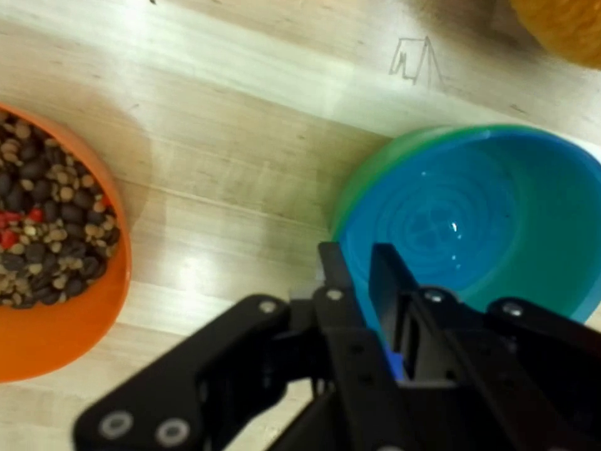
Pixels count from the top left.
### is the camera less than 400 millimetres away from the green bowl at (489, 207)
Yep.

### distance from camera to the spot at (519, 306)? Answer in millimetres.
124 millimetres.

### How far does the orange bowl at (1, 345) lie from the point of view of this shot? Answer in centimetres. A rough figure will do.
20 centimetres.

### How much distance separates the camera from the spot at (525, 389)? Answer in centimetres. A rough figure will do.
9 centimetres.

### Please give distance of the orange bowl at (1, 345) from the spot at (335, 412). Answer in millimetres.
181 millimetres.

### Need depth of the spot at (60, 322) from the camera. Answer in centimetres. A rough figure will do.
21 centimetres.

